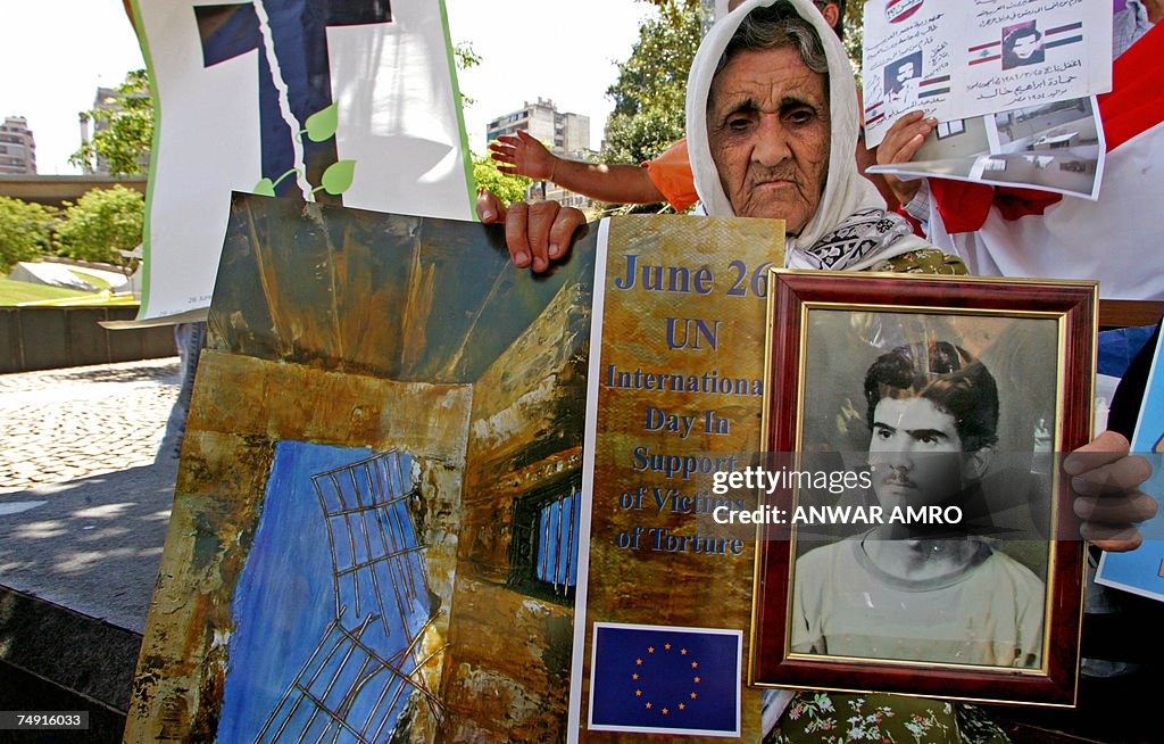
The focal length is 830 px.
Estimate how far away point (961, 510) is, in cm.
62.1
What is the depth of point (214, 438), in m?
0.69
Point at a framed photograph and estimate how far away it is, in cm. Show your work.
Position in the image: (921, 486)
Opposite edges: (914, 692), (931, 277)
Size in the image = √((931 - 914)² + (692 - 277)²) = 415 px
Actual size ≈ 31.0 cm
Depth = focal length × actual size / size in the image = 830 × 31.0 / 415 = 62.0 cm
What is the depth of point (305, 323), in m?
0.71
